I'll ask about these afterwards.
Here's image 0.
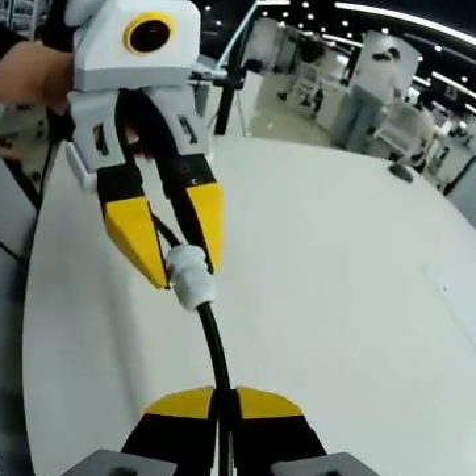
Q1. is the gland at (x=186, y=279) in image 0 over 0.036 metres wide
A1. No.

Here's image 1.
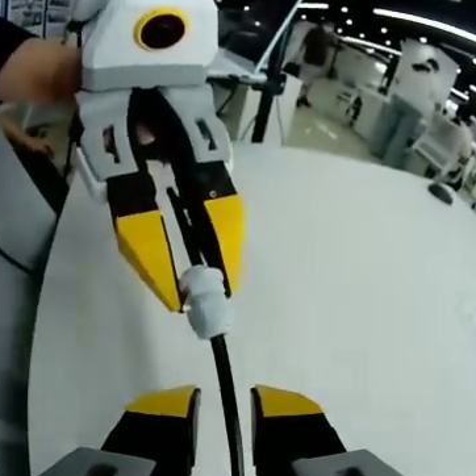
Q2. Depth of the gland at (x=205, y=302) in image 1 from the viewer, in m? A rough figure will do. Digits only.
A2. 0.12

